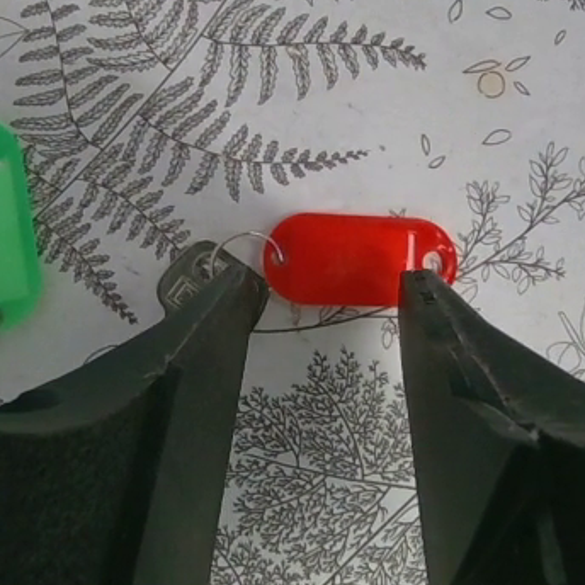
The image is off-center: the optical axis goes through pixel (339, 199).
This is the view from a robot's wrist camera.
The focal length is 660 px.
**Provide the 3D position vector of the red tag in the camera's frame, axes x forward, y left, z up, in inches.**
(6.3, 0.1, -0.6)

